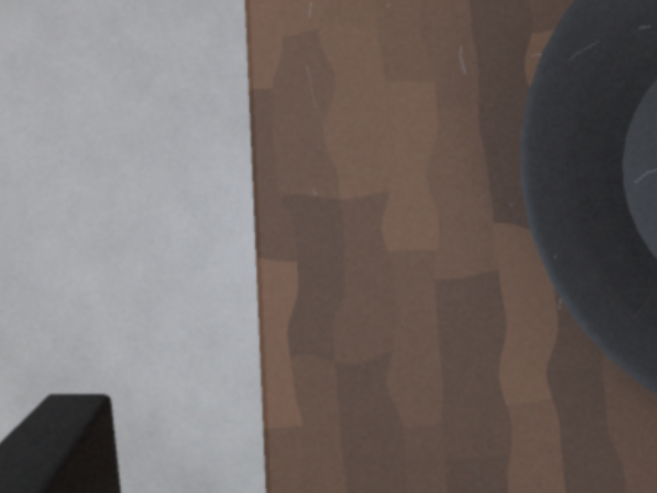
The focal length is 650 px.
**Please report the distance between the lens and the point at <469, 75>. [centimeters] Leave out the unit.**
20.1

**I want to know how far the point at <230, 309> is from the camera. [centimeters] Leave out the unit.**
99.6

**How far is the point at <478, 419> located from the point at <246, 232>? [centimeters] Leave out the unit.**
83.4

